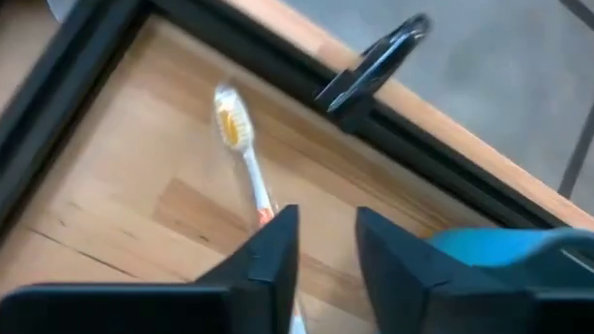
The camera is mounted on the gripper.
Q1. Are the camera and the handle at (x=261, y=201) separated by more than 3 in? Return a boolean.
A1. True

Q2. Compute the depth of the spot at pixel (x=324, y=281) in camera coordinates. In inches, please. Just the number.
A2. 7.1

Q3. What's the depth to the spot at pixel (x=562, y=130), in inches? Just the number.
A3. 47.6

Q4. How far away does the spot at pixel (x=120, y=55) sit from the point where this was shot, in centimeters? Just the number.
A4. 15.0

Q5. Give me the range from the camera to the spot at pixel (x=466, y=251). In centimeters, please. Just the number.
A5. 15.3

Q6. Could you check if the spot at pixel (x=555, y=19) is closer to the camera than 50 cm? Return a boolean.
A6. False

